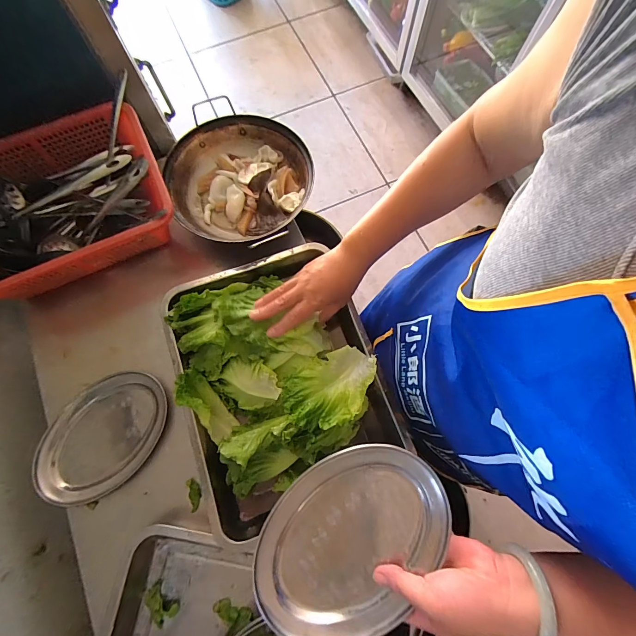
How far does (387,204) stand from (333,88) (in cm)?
179.4

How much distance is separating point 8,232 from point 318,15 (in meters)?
2.298

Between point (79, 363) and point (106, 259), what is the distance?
6.93 inches

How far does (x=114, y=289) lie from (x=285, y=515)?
50.9 centimetres

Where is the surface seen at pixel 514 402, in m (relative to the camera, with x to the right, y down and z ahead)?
(0.130, 0.056, 0.217)

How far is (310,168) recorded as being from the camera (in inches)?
22.38

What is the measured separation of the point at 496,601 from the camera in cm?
26.6

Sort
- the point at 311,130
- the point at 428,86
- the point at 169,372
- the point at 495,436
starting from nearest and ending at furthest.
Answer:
1. the point at 495,436
2. the point at 169,372
3. the point at 428,86
4. the point at 311,130

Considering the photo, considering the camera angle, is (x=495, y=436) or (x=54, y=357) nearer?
(x=495, y=436)

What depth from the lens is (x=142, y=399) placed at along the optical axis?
52.3 centimetres

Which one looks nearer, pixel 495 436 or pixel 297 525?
pixel 495 436

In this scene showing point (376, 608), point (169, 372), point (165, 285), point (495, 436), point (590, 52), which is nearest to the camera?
point (590, 52)

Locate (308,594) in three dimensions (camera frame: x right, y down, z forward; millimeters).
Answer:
(-9, 280, 332)

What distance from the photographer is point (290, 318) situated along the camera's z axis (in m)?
0.464

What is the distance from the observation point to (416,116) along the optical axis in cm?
179.6

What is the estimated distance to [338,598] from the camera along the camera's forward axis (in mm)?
329

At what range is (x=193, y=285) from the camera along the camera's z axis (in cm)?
53.0

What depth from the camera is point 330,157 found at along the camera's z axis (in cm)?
172.6

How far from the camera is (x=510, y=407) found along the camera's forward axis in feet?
0.730

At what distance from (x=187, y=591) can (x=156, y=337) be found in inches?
14.86

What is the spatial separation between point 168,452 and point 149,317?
0.764 feet

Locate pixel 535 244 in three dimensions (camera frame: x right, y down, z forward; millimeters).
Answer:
(127, -43, 192)

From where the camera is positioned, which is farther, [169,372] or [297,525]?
[169,372]
